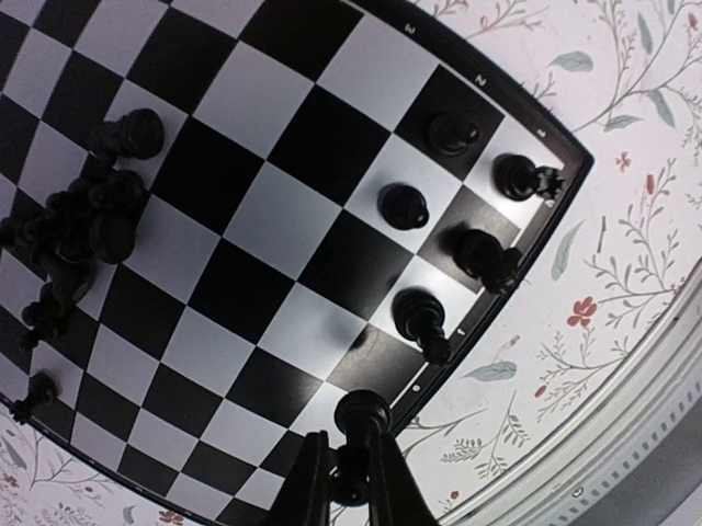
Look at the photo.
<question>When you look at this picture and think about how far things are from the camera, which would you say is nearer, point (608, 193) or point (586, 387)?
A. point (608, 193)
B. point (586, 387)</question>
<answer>A. point (608, 193)</answer>
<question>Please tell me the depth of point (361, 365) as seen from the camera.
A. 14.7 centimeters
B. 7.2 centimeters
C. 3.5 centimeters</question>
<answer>A. 14.7 centimeters</answer>
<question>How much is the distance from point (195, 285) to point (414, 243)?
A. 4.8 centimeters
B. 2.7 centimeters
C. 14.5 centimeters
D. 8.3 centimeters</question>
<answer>D. 8.3 centimeters</answer>
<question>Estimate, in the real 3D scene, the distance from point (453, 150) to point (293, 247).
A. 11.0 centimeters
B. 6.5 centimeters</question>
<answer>B. 6.5 centimeters</answer>
